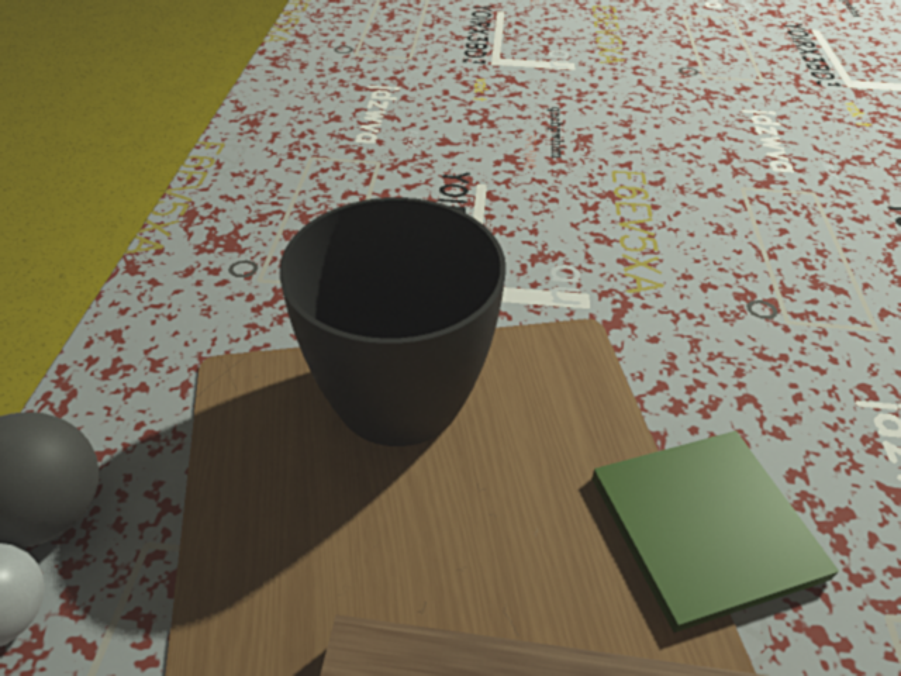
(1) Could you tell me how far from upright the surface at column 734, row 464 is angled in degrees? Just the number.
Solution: 90
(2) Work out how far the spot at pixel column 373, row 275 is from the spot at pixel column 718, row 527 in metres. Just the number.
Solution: 0.204
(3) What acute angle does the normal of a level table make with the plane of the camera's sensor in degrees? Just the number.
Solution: 46
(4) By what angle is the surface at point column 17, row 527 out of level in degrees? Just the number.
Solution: 81
